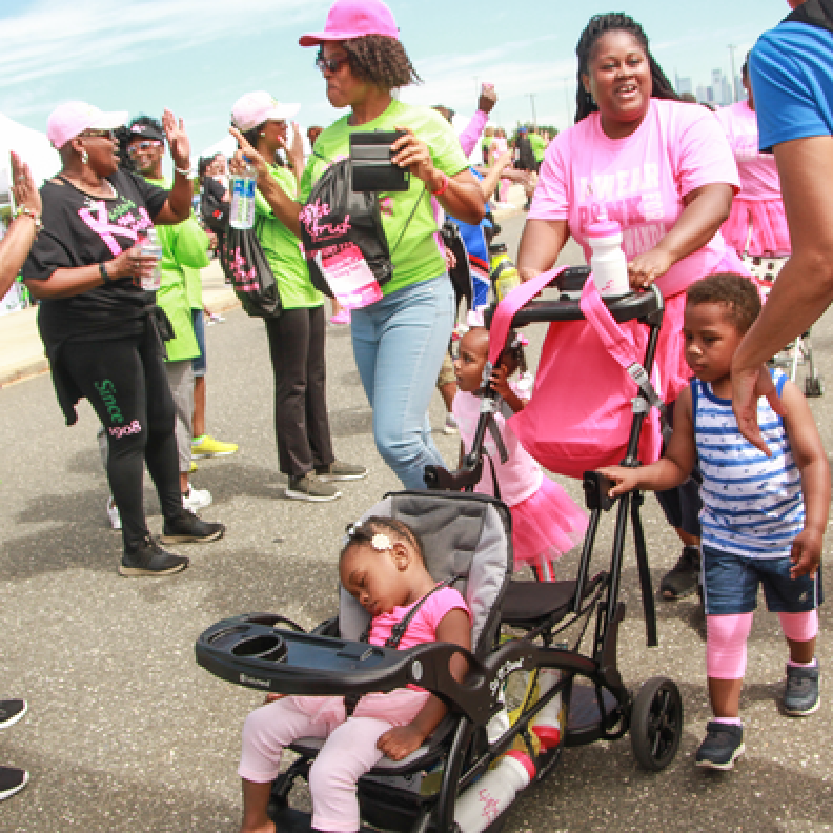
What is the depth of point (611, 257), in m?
2.906
